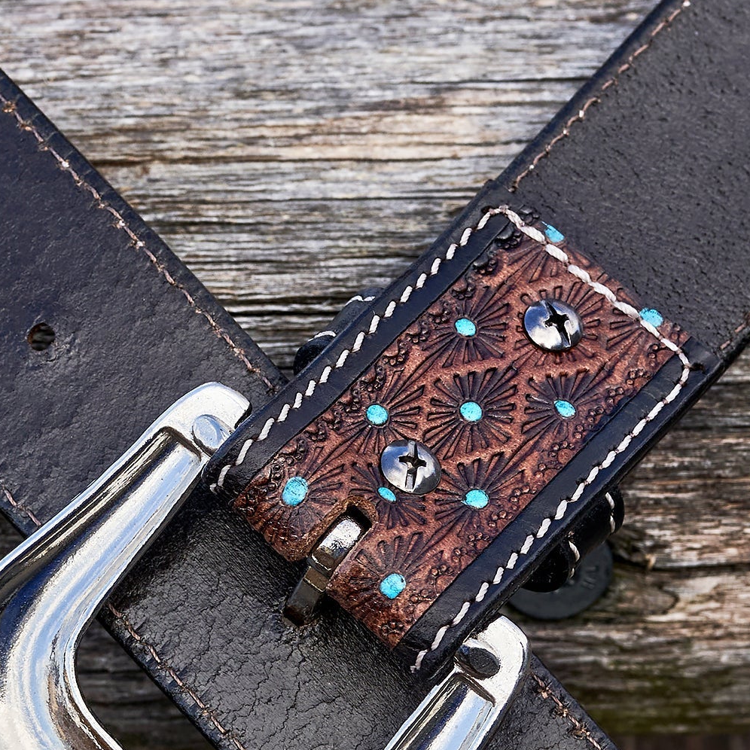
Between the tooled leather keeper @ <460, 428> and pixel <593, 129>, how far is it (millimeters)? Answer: 51 mm.
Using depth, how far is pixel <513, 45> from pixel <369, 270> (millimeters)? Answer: 43 mm.
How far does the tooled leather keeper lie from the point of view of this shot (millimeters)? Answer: 281 mm.
